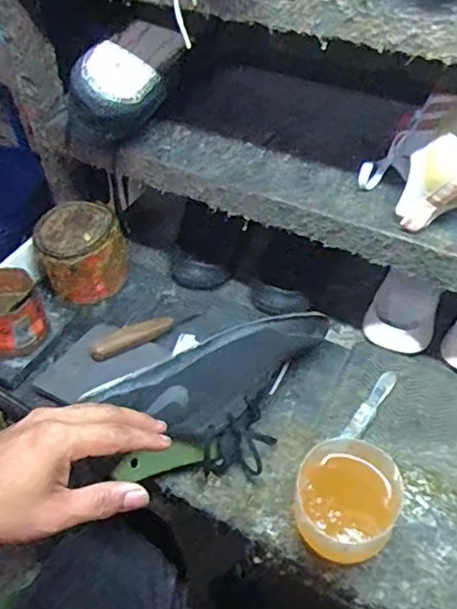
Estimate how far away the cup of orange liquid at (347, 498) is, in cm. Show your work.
Edge pixels: (346, 437), (346, 564)
Physical size ≈ 11.5 cm
Apparent size = 564 - 437 = 127 px
Focal length ≈ 560 px
Depth = focal length * physical size / apparent size = 560 * 11.5 / 127 = 50.7 cm
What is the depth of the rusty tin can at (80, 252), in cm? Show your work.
Edge pixels: (80, 200), (80, 305)
Physical size ≈ 13.8 cm
Apparent size = 305 - 200 = 105 px
Depth = focal length * physical size / apparent size = 560 * 13.8 / 105 = 73.6 cm
